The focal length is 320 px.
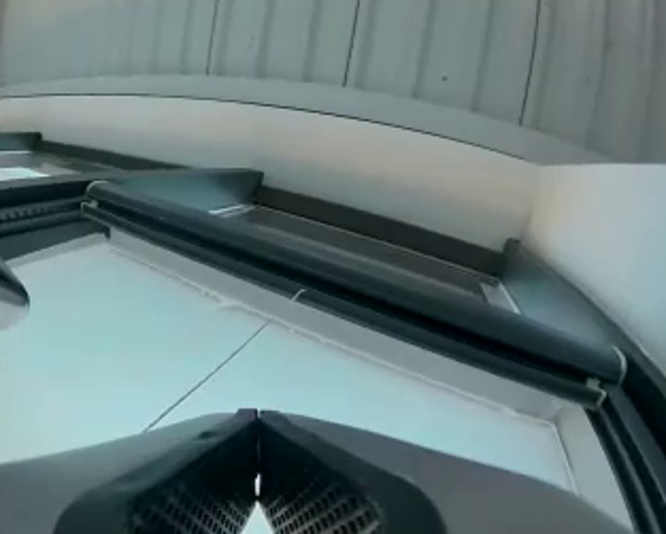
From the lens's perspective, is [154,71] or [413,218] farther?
[154,71]

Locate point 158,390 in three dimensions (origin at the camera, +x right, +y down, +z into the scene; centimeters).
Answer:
(-15.8, 11.9, 26.1)

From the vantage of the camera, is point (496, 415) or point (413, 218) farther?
point (413, 218)

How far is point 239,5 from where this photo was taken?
1249mm

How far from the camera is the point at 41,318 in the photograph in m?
0.274

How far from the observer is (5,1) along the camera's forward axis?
152.8cm

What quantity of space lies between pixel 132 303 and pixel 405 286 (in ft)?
1.133

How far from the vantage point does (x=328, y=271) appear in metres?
0.384

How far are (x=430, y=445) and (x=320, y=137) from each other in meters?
1.012

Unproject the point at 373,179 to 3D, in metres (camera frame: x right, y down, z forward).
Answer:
(0.141, -0.291, 1.080)

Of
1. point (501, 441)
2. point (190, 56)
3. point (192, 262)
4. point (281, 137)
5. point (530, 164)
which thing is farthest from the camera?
point (190, 56)

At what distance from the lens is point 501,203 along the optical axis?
99.2cm

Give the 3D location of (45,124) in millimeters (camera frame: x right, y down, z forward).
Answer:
(-1791, -933, 1425)

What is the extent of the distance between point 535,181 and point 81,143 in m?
2.103

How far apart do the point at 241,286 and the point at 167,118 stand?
3.912 ft

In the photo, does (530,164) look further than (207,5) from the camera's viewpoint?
No

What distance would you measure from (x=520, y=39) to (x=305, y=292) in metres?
1.402

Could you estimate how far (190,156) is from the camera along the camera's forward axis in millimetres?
1225

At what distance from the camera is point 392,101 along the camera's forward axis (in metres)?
1.082

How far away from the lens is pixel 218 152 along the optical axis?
1.190 metres

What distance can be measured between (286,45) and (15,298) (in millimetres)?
1525

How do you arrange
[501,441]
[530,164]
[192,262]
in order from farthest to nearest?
[530,164], [192,262], [501,441]

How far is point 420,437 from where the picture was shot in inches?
12.27
